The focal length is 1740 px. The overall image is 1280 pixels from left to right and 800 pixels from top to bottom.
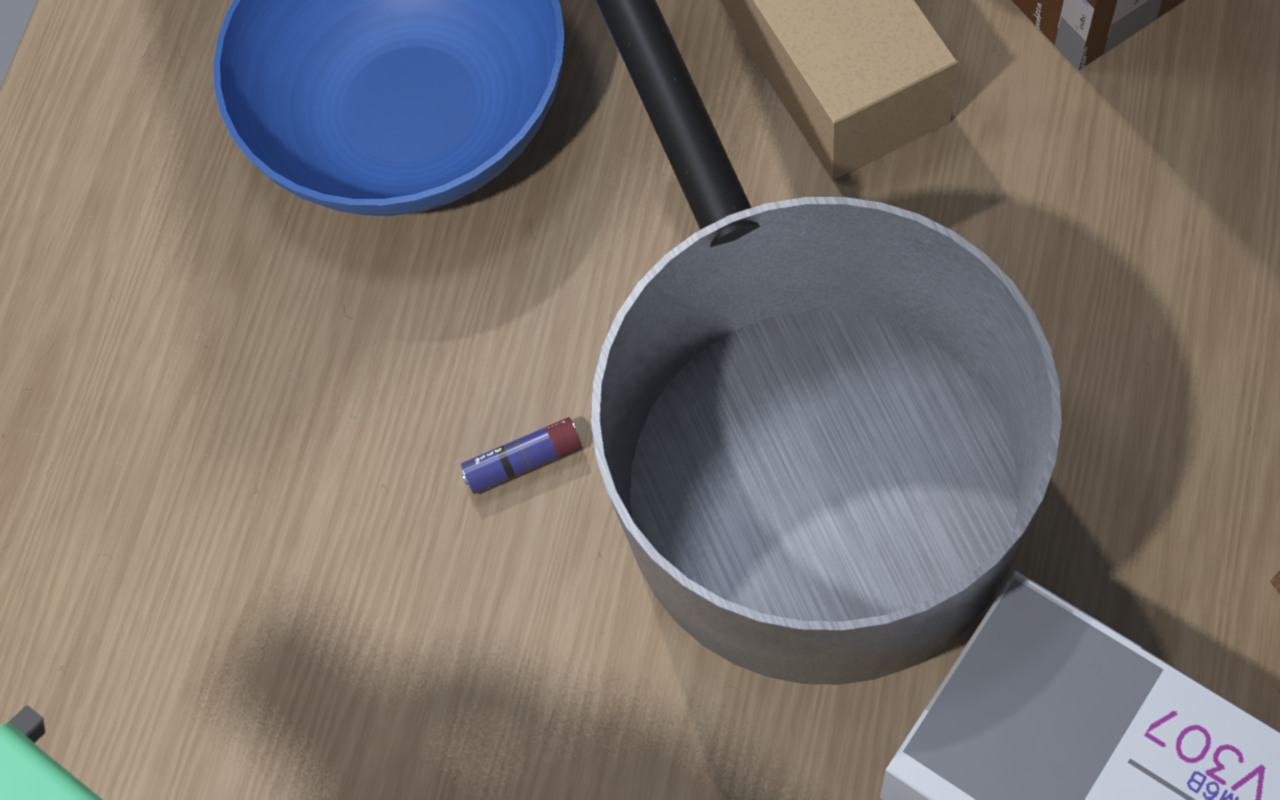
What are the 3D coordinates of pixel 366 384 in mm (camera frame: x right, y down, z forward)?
(-119, -7, 756)

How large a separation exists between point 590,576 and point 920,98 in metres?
0.248

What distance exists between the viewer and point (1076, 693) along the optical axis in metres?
0.618

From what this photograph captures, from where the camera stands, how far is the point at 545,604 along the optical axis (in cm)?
71.1

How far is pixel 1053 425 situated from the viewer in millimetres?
620

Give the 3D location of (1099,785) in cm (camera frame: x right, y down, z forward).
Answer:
(16.0, 13.4, 60.5)

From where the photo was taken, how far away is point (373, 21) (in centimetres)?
81.8

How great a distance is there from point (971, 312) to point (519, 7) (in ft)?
0.855

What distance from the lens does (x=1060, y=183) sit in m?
0.762

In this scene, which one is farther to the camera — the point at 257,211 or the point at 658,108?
the point at 257,211

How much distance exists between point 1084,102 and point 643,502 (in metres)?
0.270

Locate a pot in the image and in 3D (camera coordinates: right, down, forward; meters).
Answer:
(815, 413), at (0.074, 0.006, 0.728)

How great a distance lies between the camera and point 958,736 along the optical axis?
2.022 ft

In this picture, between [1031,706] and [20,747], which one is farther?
[1031,706]

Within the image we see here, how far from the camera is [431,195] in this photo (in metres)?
0.732

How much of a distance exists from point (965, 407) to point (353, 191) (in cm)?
28.7

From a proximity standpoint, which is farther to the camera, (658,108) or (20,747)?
(658,108)

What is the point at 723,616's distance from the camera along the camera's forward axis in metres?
0.619
